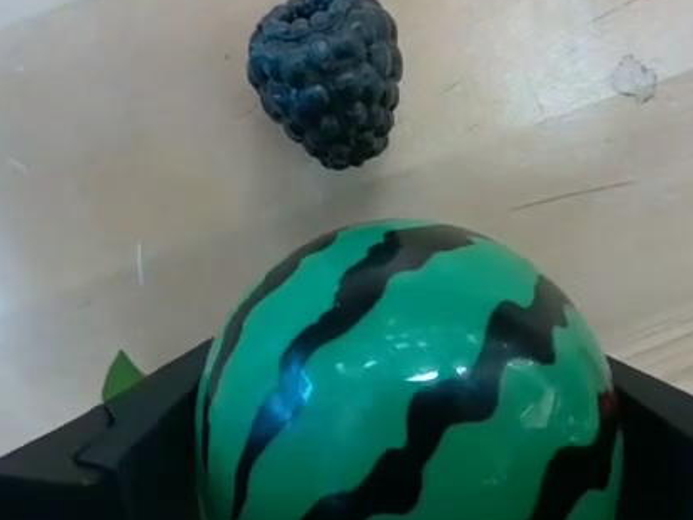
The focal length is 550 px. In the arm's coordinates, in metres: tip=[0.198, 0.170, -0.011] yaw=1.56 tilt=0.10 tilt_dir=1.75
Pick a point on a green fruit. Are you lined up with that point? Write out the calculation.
Green fruit: at (410, 438)
Spot straight below the gripper: (400, 364)
Offset right in the image ≈ -0.007 m
Offset up in the image ≈ 0.014 m (measured in the arm's xy plane; from this camera angle, the point appears below the landing spot)
Image right, in the arm's axes = (cos(yaw), sin(yaw)) = (cos(1.56), sin(1.56)) = (0.011, 1.000)
Image up, in the arm's axes = (-sin(yaw), cos(yaw)) = (-1.000, 0.011)
Move = offset right × image right + offset up × image up = -0.007 × (0.011, 1.000) + 0.014 × (-1.000, 0.011) = (-0.014, -0.007) m
New position = tip + move = (0.198, 0.170) + (-0.014, -0.007) = (0.184, 0.163) m
Distance to move = √((-0.014)² + (-0.007)²) = 0.016 m
Lined up (within 0.02 m)? 0.016 < 0.02, so yes
